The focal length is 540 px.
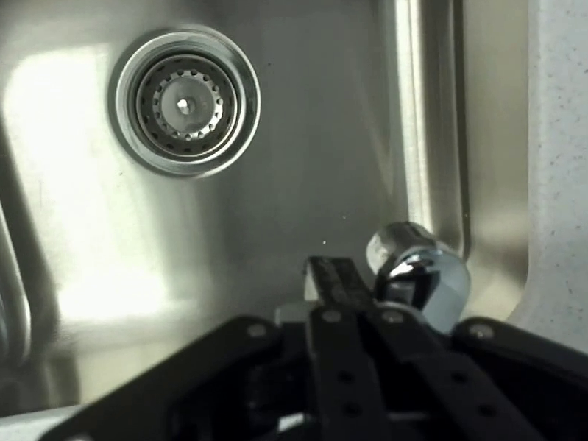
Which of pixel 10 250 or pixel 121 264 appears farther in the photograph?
pixel 121 264

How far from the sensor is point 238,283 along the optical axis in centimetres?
47.6

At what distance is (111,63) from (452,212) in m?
0.295

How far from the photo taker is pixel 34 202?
0.421 meters

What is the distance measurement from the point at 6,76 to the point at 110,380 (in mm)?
263

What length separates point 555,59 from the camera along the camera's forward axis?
0.306 m

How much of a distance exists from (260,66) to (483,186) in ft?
0.628

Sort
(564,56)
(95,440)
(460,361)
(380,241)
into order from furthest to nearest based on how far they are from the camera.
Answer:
(564,56), (380,241), (460,361), (95,440)

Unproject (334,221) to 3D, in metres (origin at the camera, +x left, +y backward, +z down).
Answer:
(-0.034, -0.472, 0.001)

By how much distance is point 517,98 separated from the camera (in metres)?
0.332

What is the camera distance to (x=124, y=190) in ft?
1.447

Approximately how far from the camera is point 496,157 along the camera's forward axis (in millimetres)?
380

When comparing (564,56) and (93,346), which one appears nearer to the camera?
(564,56)

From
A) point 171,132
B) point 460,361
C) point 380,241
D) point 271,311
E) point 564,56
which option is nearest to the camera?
point 460,361

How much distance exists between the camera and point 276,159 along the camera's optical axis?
0.455 meters

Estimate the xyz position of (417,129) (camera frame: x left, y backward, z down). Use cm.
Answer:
(-9.5, -44.0, -7.2)

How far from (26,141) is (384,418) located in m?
0.404

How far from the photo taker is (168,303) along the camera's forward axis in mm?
468

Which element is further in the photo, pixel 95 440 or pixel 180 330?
pixel 180 330

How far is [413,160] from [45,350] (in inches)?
13.59

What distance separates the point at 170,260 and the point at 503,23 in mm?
302

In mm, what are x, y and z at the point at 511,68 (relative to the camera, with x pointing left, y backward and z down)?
(-125, -334, -89)

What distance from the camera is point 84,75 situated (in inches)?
16.21
